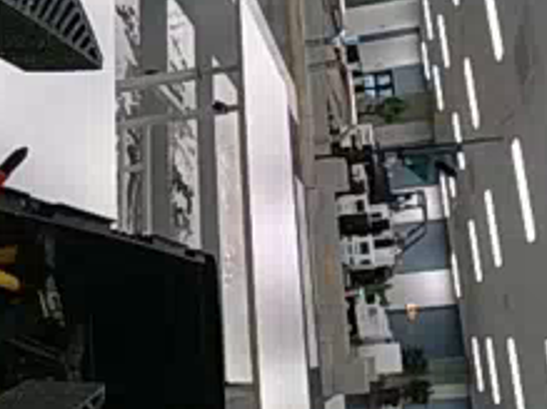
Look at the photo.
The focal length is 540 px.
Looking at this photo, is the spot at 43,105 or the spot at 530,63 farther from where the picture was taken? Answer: The spot at 530,63.
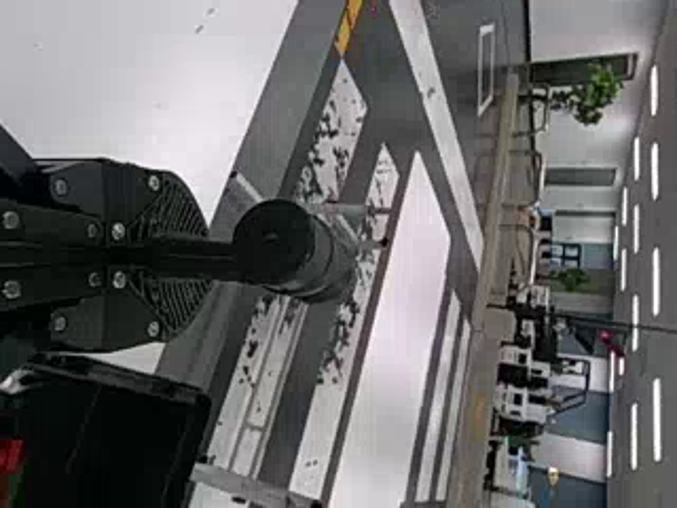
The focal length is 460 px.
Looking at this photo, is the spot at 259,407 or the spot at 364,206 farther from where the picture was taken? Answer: The spot at 259,407.
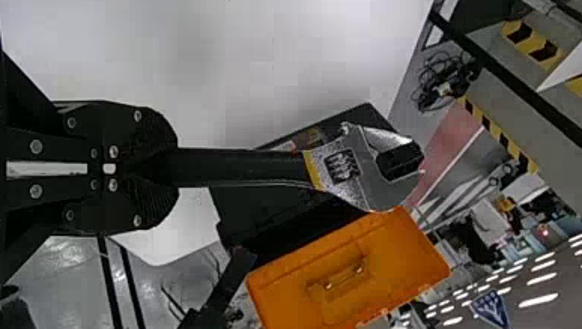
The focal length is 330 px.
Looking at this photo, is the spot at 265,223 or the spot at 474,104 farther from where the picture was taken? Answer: The spot at 474,104.
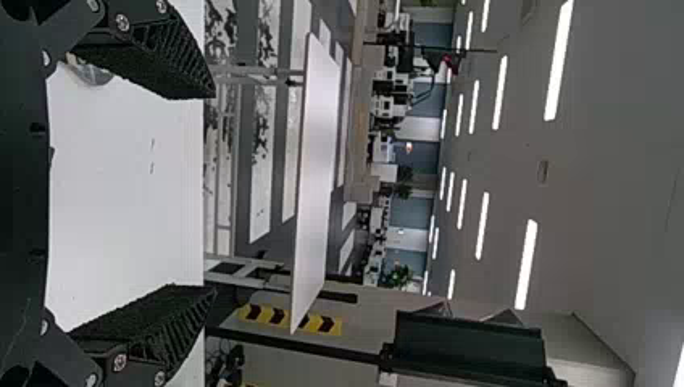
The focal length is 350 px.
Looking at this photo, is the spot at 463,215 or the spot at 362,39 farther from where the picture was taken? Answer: The spot at 463,215.
